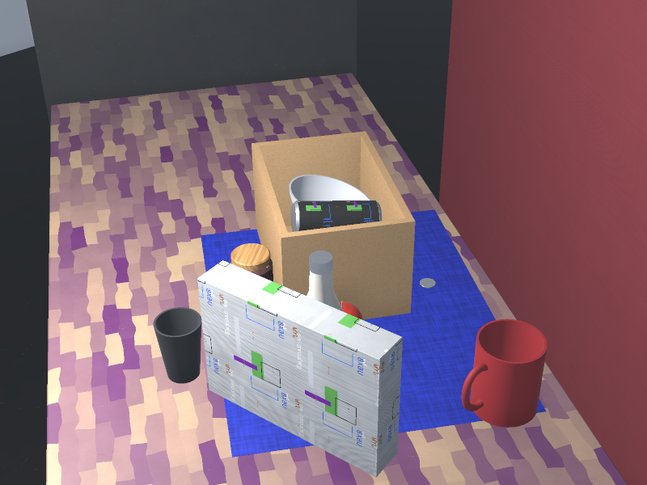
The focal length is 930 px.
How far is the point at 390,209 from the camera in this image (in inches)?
57.18

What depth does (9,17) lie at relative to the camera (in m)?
4.434

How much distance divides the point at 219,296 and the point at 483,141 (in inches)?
44.50

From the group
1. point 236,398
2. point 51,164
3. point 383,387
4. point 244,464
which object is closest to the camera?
point 383,387

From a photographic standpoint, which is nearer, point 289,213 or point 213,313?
point 213,313

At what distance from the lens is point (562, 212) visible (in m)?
1.804

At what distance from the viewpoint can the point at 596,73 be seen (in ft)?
5.250

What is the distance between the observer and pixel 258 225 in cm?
162.7

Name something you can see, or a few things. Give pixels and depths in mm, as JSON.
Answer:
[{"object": "can", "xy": [333, 213], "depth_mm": 1407}, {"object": "cup", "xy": [182, 347], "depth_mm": 1278}]

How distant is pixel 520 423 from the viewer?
1.244 m

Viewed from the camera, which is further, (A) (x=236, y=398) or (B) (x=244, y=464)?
(A) (x=236, y=398)

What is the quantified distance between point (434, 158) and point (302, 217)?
2.247 meters

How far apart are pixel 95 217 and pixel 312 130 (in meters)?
0.526

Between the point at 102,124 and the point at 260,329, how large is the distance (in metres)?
1.007

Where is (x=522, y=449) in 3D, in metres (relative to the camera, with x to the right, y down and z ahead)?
(0.260, 0.270, 1.211)

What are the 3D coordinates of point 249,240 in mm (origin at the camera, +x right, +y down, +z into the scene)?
(-130, -4, 1631)

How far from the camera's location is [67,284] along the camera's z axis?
152.9 cm

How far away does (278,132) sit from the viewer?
6.502 ft
